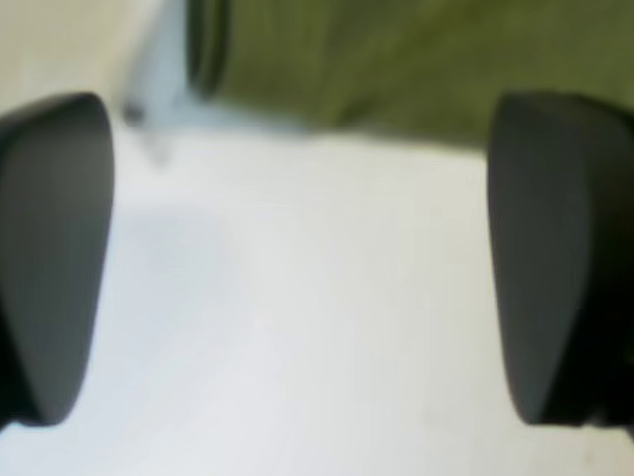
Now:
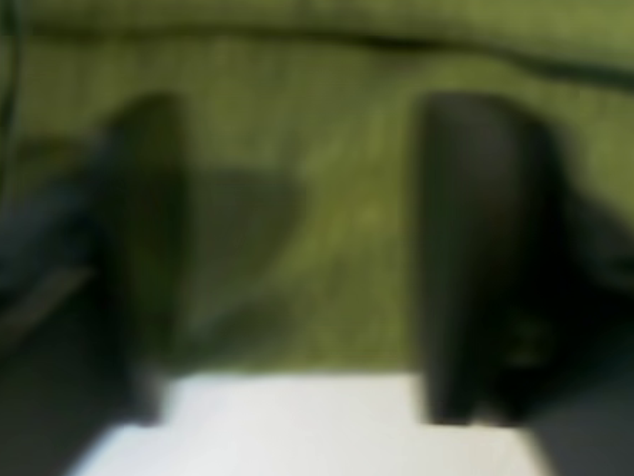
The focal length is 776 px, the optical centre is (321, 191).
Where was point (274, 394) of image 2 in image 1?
[419, 165]
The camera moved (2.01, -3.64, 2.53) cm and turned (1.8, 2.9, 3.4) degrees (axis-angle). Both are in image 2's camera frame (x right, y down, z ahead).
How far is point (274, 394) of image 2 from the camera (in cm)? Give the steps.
In image 1: (419, 165)
Lens distortion: small
With the camera's turn undone = (419, 165) rotated by (-1.8, -2.9, -3.4) degrees = (378, 185)
Disparity in y = 185 - 394 = -209 px
Pixels from centre = 185 - 191 = -6 px
Depth = (focal length * move down - pixels from centre * move ahead) / disparity = (776 * (-3.64) - (-6) * 2.53) / (-209) = (-2824.64 - (-15.18)) / (-209) = -2809.46 / (-209) = 13.4 cm
